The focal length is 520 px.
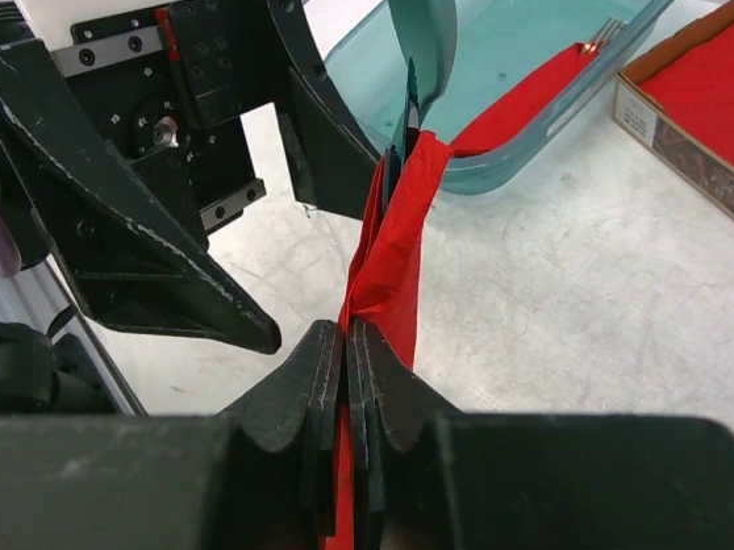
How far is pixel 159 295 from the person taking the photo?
179mm

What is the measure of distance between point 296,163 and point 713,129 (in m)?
0.386

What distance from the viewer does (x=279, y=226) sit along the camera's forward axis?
0.569m

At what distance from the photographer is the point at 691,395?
15.24 inches

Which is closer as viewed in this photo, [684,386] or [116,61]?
[116,61]

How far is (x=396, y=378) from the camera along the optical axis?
97 millimetres

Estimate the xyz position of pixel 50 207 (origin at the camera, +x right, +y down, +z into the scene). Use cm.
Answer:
(-10.4, -2.2, 16.4)

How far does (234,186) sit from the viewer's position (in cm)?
24.9

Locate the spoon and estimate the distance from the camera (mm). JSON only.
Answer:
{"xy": [418, 11], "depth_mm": 113}

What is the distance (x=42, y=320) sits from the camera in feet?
1.996

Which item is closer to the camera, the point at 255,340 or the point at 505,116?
the point at 255,340

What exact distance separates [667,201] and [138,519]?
1.684 feet

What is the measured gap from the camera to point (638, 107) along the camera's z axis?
0.458 metres

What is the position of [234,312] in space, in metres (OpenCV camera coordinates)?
(-0.041, 0.011, 0.158)

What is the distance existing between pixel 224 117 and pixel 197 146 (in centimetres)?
2.0

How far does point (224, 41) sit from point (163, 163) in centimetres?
5.8

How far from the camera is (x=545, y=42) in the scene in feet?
1.892

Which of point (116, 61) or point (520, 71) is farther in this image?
point (520, 71)
